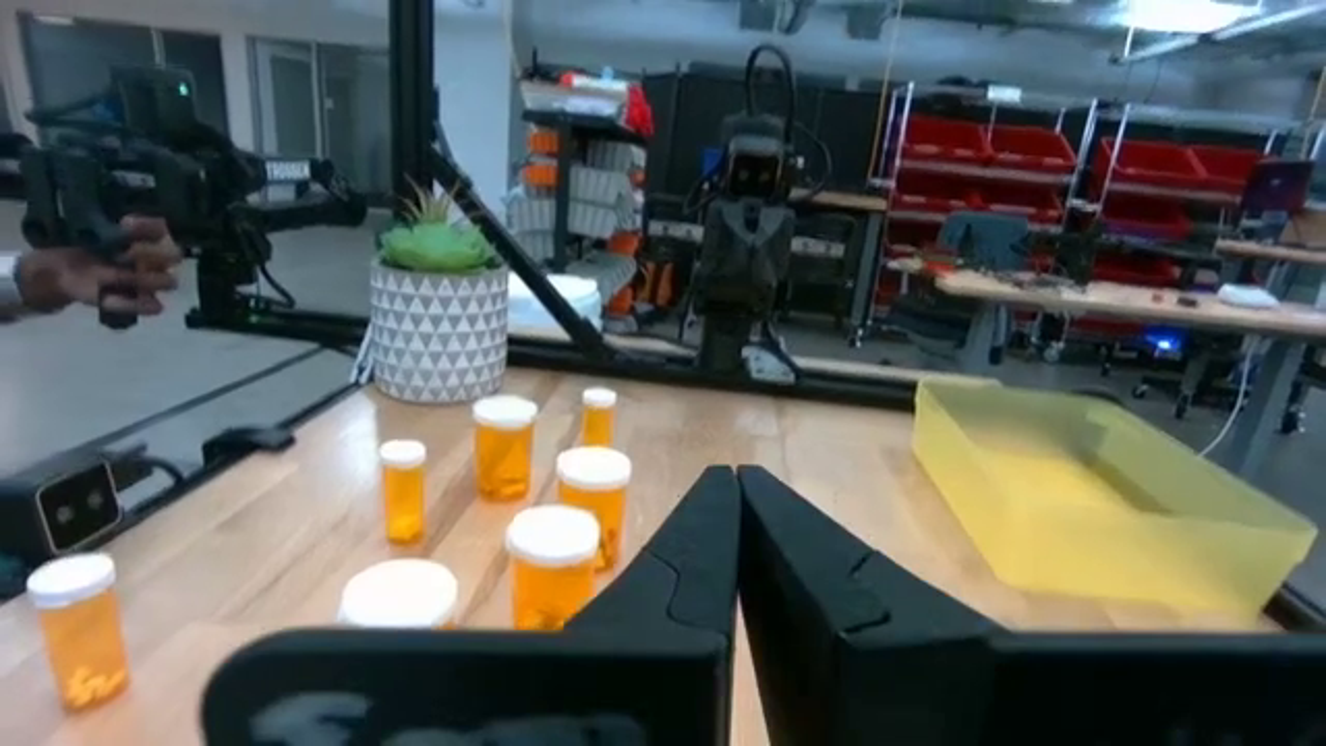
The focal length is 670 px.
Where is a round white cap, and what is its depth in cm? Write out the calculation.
Position in the image: (398, 597)
Edges: (342, 593), (456, 593)
Size in the image = 456 − 342 = 114 px
Real size ≈ 4.4 cm
Distance from the camera = focal length × real size ÷ size in the image = 670 × 4.4 ÷ 114 = 25.9 cm
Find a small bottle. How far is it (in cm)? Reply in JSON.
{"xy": [71, 583], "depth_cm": 26.7}
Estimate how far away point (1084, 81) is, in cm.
434.3
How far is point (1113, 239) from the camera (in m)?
3.413
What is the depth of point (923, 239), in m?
4.115
